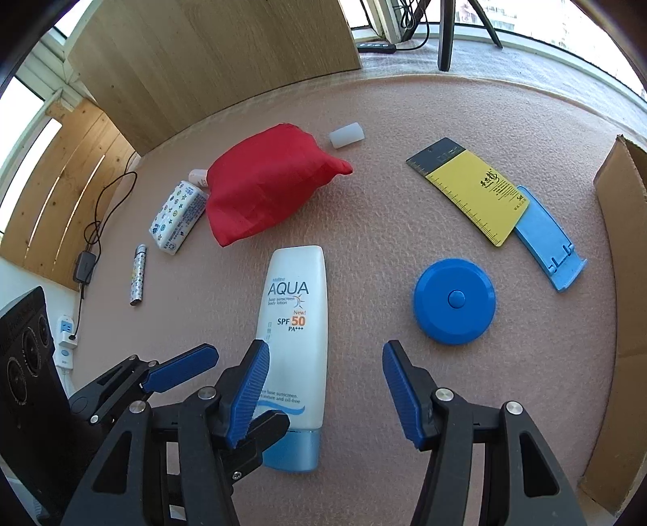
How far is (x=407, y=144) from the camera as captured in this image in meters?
0.182

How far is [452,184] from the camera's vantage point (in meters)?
0.155

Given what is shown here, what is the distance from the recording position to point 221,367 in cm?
17.8

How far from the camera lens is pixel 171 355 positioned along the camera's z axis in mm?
202

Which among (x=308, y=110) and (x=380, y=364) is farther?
(x=308, y=110)

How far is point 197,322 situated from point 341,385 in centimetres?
13.9

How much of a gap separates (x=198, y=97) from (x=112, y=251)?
320mm

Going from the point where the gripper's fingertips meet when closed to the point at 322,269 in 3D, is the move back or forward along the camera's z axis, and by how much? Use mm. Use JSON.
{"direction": "forward", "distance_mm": 29}

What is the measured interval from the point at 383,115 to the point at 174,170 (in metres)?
0.323

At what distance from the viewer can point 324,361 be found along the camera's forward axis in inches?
5.45

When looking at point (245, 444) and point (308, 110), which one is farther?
point (308, 110)

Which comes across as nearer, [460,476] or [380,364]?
[460,476]

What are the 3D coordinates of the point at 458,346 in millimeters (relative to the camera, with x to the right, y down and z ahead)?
(78, 39, 128)

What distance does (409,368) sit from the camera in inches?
3.62

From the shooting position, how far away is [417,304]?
5.22 inches

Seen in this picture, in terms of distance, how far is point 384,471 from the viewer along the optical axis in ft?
0.386

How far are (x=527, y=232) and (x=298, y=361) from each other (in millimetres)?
169

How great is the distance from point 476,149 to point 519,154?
0.042 meters

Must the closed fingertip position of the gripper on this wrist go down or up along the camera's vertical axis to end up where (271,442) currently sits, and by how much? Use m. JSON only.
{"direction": "down", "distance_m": 0.042}

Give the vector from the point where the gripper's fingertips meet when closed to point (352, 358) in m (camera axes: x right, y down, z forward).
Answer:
(0.016, 0.011, 0.019)

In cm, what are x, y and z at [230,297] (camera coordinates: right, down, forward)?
(-7.7, 1.3, 19.5)

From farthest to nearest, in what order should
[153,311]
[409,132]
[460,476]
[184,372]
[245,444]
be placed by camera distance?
[153,311]
[409,132]
[184,372]
[245,444]
[460,476]

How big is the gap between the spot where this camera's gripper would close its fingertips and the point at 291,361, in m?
0.022

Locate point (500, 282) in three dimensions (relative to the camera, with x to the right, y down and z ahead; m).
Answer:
(0.110, 0.001, 0.128)

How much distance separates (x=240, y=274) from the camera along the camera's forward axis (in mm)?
198

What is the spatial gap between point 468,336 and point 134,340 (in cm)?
33.4

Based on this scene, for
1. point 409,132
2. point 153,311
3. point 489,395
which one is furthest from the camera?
point 153,311
